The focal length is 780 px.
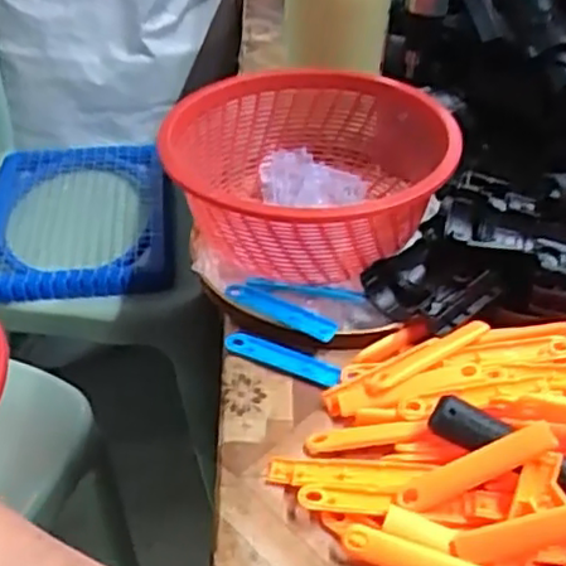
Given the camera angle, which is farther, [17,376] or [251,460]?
[17,376]

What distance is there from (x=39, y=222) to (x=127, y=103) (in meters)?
0.223

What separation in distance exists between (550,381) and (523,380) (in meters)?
0.013

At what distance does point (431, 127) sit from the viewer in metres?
0.548

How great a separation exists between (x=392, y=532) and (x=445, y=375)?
0.315 ft

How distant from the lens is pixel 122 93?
3.817 feet

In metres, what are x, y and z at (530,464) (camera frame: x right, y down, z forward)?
(0.111, 0.081, 0.350)

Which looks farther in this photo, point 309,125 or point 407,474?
point 309,125

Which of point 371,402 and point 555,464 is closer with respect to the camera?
point 555,464

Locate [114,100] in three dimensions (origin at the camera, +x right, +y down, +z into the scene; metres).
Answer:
(-0.256, -0.277, 1.174)

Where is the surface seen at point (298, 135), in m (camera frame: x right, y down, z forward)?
(0.011, -0.110, 0.581)

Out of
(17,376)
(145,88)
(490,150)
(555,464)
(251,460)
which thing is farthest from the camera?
(145,88)

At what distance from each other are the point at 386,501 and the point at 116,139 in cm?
96.9

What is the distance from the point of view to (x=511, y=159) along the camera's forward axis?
554mm

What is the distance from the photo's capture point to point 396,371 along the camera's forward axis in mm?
418

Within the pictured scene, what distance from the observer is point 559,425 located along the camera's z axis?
37.7cm

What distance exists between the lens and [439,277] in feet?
1.535

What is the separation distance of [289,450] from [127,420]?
3.109 ft

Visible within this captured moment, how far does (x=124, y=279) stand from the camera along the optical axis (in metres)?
0.966

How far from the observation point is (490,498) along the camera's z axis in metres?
0.358

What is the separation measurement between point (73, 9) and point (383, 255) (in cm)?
79.6

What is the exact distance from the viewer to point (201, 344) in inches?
36.43

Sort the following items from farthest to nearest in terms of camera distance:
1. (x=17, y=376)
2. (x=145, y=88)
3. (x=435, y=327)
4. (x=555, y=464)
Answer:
(x=145, y=88) → (x=17, y=376) → (x=435, y=327) → (x=555, y=464)
